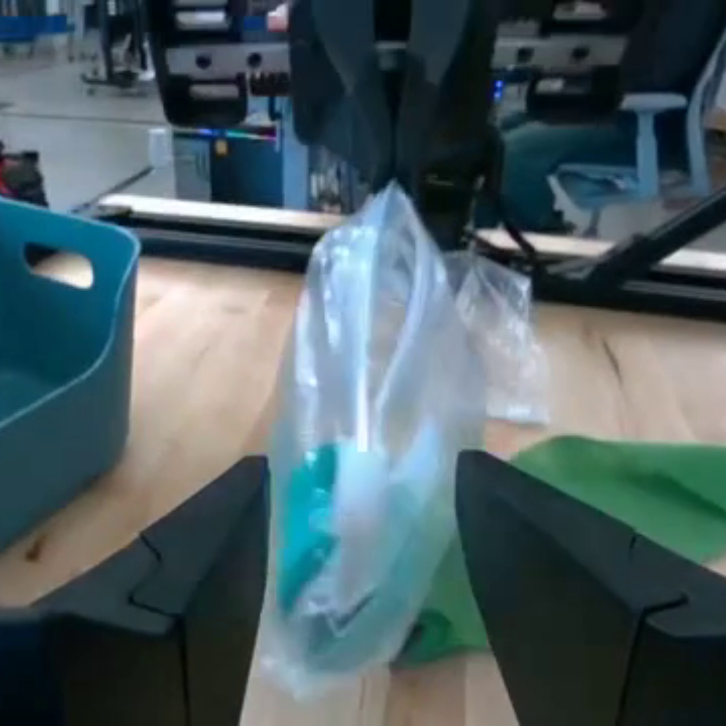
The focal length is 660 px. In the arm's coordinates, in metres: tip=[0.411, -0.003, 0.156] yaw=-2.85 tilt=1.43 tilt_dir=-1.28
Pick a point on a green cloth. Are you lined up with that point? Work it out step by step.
Green cloth: pixel (706, 497)
Where the gripper would land if it went straight down: (353, 525)
Gap right in the picture ≈ 0.207 m
Gap up in the picture ≈ 0.180 m
Picture right, in the arm's axes = (cos(yaw), sin(yaw)) = (cos(-2.85), sin(-2.85)) = (-0.958, -0.287)
Picture up, in the arm's axes = (-sin(yaw), cos(yaw)) = (0.287, -0.958)
Move = gap right × picture right + gap up × picture up = 0.207 × (-0.958, -0.287) + 0.180 × (0.287, -0.958) = (-0.147, -0.232) m
Target = tip + move = (0.411, -0.003) + (-0.147, -0.232) = (0.264, -0.235) m
Distance to move = √((-0.147)² + (-0.232)²) = 0.275 m
Lined up (within 0.02 m)? 0.275 ≥ 0.02, so no
